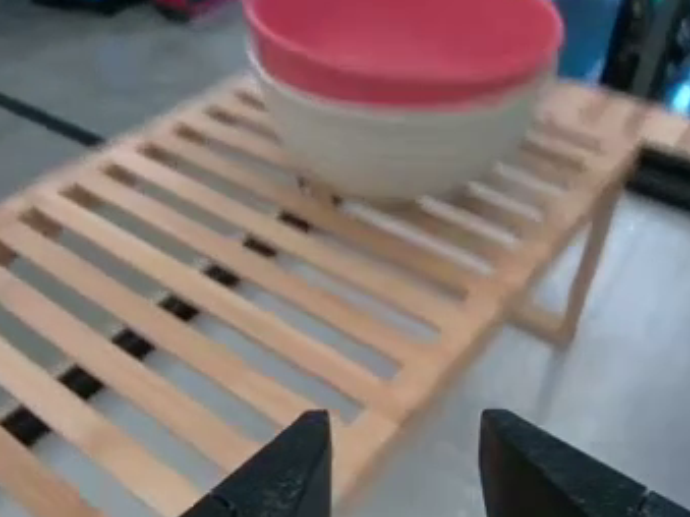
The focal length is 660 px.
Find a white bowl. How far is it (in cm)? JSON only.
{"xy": [387, 155], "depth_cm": 30.9}
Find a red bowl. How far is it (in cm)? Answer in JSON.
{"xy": [383, 31], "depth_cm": 37.5}
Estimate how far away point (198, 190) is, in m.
0.365
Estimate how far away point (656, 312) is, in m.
0.557
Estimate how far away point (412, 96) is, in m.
0.281
